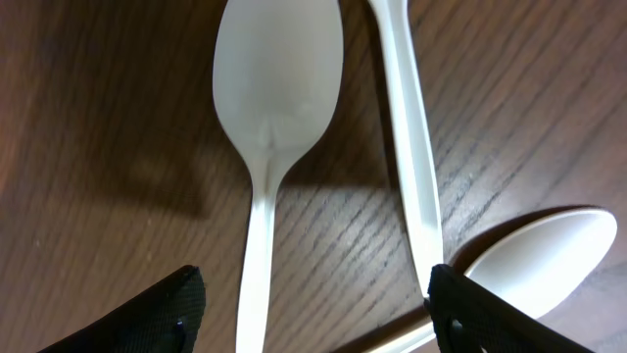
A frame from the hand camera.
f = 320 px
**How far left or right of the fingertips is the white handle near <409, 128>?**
Right 3.1 centimetres

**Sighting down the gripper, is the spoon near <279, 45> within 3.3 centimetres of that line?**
No

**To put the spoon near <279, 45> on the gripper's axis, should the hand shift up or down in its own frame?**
Up

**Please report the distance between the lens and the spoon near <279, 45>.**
9.2 centimetres

